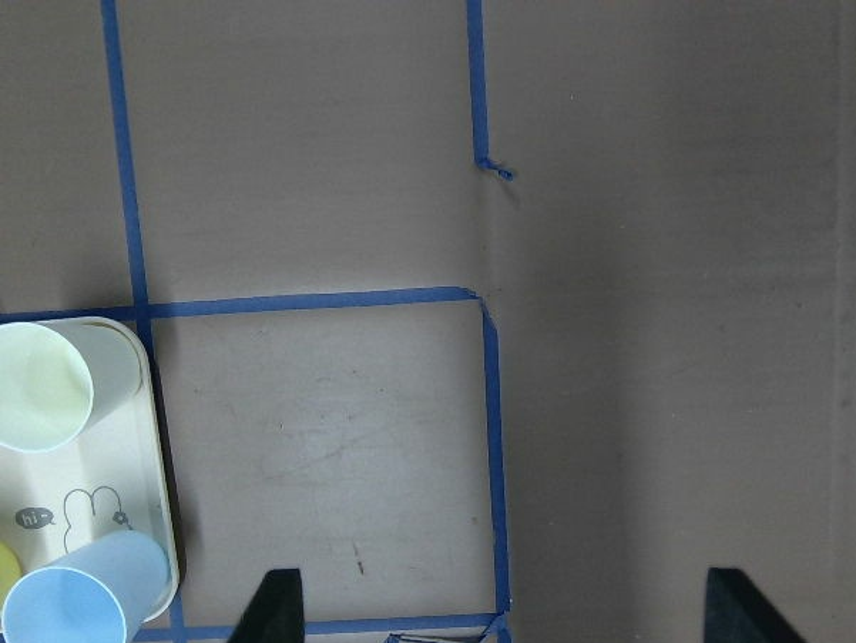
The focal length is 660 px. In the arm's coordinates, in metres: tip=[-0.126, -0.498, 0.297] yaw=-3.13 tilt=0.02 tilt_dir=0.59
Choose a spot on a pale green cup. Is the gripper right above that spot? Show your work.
Pale green cup: at (43, 387)
Spot straight below the gripper: (484, 377)
Gap right in the picture ≈ -0.309 m
Gap up in the picture ≈ -0.005 m
Picture right, in the arm's axes = (cos(yaw), sin(yaw)) = (cos(-3.13), sin(-3.13)) = (-1.000, -0.012)
Picture up, in the arm's axes = (-sin(yaw), cos(yaw)) = (0.012, -1.000)
Move = gap right × picture right + gap up × picture up = -0.309 × (-1.000, -0.012) + (-0.005) × (0.012, -1.000) = (0.309, 0.009) m
Goal = tip + move = (-0.126, -0.498) + (0.309, 0.009) = (0.183, -0.489) m
Distance to move = √(0.309² + 0.009²) = 0.309 m
Lined up (within 0.02 m)? 0.309 ≥ 0.02, so no
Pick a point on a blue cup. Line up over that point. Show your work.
Blue cup: at (79, 620)
Spot straight below the gripper: (484, 377)
Gap right in the picture ≈ -0.272 m
Gap up in the picture ≈ -0.157 m
Picture right, in the arm's axes = (cos(yaw), sin(yaw)) = (cos(-3.13), sin(-3.13)) = (-1.000, -0.012)
Picture up, in the arm's axes = (-sin(yaw), cos(yaw)) = (0.012, -1.000)
Move = gap right × picture right + gap up × picture up = -0.272 × (-1.000, -0.012) + (-0.157) × (0.012, -1.000) = (0.270, 0.160) m
Goal = tip + move = (-0.126, -0.498) + (0.270, 0.160) = (0.144, -0.338) m
Distance to move = √(0.270² + 0.160²) = 0.314 m
Lined up already (within 0.02 m)? 0.314 ≥ 0.02, so no
